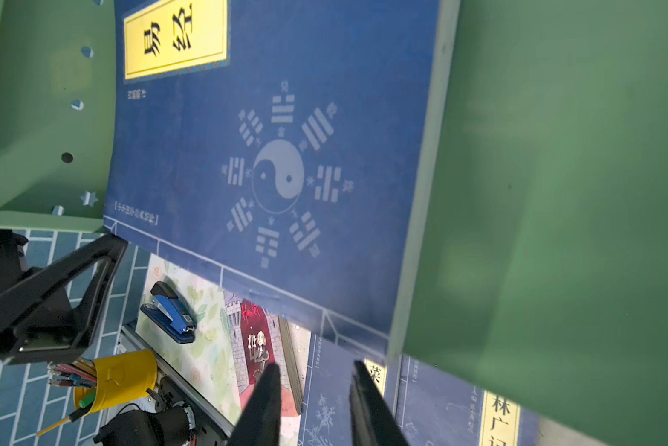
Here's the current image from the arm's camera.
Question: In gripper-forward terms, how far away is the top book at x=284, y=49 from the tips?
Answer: approx. 50 millimeters

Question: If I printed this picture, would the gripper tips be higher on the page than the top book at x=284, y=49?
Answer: no

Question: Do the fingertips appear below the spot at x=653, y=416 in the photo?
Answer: no

